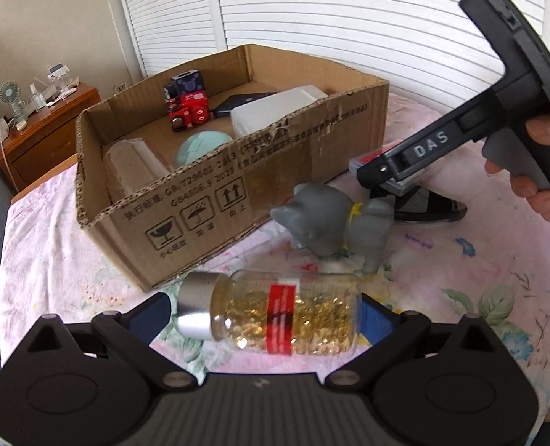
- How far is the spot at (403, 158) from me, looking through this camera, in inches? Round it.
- About 6 in
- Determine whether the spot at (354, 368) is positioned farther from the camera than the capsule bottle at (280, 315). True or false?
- False
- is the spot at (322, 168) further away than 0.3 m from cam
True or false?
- False
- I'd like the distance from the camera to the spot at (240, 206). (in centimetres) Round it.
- About 19 cm
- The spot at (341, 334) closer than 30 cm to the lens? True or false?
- True
